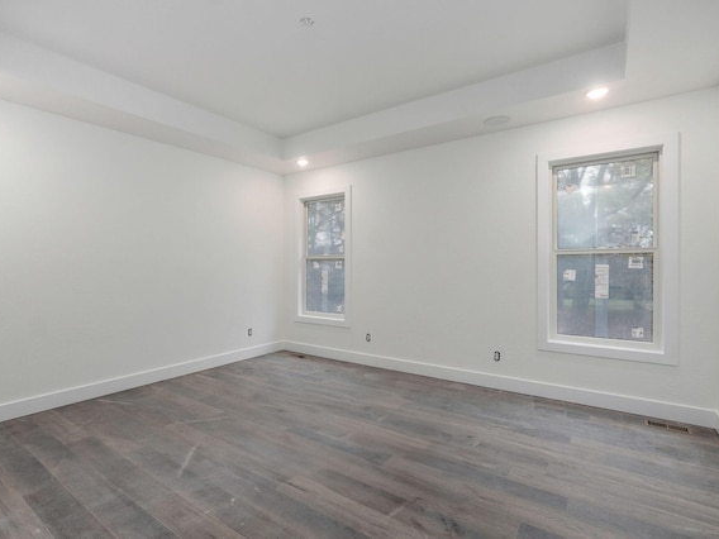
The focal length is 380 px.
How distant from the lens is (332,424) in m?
3.02

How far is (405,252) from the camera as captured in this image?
458 centimetres

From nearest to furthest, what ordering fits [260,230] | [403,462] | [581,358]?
[403,462] < [581,358] < [260,230]

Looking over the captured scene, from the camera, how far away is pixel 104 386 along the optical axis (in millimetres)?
3642

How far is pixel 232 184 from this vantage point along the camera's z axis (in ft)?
16.3

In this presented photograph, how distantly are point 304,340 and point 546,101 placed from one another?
4.05m

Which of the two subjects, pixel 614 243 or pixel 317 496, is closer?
pixel 317 496

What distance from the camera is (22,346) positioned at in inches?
124

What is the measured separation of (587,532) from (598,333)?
2.16 metres

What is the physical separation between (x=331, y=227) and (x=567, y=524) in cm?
421

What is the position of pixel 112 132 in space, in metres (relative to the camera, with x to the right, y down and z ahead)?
(-2.49, -1.38, 3.75)

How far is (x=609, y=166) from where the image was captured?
11.6ft

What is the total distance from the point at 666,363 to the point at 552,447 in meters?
1.34

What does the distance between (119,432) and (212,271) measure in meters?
2.25

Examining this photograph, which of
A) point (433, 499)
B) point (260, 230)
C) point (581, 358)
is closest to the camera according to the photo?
point (433, 499)

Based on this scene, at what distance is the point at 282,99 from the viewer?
3.83 m

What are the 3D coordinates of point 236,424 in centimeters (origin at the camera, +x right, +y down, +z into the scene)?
(-98, 123, 299)

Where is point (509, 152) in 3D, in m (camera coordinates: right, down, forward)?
(1.50, -1.18, 3.91)

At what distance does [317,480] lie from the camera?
2.22 m

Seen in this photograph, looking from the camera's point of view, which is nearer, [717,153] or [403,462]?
[403,462]

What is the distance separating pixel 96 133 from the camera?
11.9ft

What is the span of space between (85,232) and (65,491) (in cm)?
240

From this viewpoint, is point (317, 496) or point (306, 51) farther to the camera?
point (306, 51)
